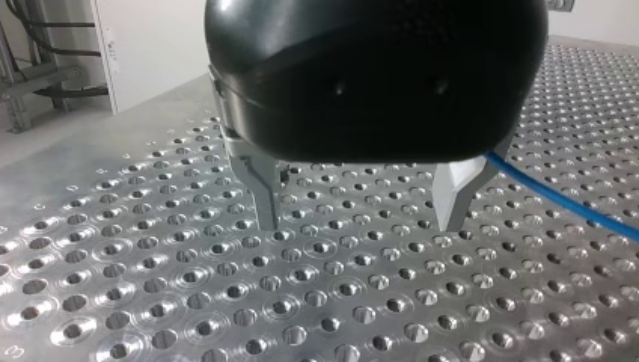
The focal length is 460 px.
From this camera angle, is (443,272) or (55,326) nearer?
(55,326)

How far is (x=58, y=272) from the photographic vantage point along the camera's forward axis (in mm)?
184

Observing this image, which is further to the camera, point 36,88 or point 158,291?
point 36,88

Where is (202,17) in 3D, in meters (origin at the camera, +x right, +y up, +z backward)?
(-0.365, 0.525, -1.391)

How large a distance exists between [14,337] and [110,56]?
64.19 inches

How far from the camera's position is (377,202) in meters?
0.244

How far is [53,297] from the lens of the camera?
172 mm

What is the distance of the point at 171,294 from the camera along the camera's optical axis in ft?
0.581

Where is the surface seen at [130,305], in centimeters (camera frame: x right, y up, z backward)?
(-7.2, -4.3, -17.1)

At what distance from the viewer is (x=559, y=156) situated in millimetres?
304

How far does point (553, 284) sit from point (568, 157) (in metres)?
0.137

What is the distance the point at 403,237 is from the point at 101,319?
13.1cm

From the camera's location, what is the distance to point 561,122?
0.353 m

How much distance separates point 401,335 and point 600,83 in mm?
402

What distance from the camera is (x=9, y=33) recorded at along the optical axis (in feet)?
5.738

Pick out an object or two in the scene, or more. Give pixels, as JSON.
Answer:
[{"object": "blue cable", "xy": [558, 199]}]

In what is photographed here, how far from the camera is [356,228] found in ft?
0.726

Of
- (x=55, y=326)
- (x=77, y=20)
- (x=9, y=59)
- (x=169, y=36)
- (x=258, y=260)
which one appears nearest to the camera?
(x=55, y=326)
